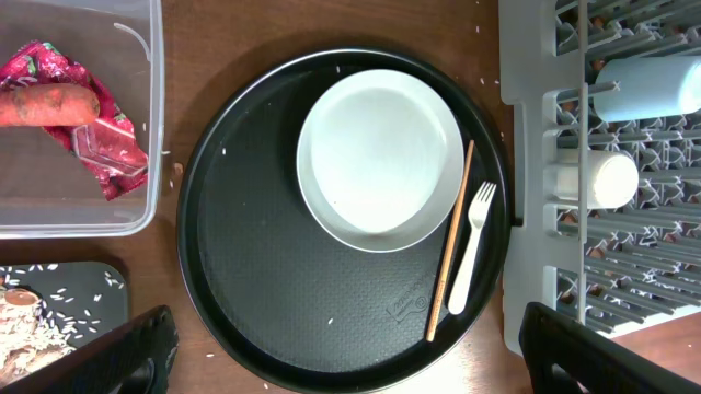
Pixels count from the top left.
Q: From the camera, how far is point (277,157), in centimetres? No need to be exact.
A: Somewhere near 35 cm.
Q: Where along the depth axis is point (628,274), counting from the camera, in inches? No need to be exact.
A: Approximately 17 in.
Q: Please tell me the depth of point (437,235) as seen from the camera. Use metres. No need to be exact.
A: Roughly 0.41 m.
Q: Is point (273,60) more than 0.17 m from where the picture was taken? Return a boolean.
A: True
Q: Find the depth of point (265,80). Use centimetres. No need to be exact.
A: Estimated at 32 cm.
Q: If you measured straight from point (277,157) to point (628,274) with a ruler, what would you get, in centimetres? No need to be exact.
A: Around 44 cm.
